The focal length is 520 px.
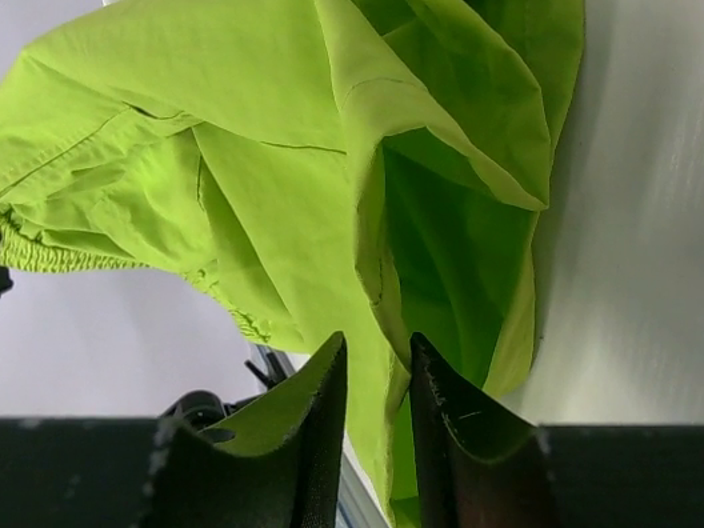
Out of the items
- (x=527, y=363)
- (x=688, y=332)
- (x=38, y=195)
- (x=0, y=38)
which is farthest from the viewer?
(x=0, y=38)

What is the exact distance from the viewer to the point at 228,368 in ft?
3.064

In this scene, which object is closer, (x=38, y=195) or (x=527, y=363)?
(x=527, y=363)

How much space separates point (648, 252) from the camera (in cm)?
12.0

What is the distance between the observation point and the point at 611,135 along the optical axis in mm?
123

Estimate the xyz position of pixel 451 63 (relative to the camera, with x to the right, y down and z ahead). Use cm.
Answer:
(2.9, -5.7, 14.9)

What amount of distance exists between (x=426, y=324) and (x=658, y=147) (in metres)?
0.090

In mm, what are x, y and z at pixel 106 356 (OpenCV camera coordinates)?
(-391, 148, 842)

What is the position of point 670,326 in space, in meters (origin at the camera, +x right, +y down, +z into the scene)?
(0.076, 0.015, 0.119)

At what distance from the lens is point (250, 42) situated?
176 millimetres

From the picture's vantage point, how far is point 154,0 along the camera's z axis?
20.1cm

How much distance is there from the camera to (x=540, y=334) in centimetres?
16.6

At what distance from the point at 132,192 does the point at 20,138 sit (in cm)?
6.7

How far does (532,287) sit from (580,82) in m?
0.060

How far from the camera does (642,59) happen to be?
0.365 feet

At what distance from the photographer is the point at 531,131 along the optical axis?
135 mm

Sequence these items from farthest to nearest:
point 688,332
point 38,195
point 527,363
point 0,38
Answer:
point 0,38, point 38,195, point 527,363, point 688,332

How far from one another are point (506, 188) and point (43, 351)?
33.56 inches

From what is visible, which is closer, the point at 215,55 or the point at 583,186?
the point at 583,186

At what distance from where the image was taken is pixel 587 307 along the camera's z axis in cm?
14.4

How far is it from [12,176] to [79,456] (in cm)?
36.1

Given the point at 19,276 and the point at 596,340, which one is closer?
the point at 596,340
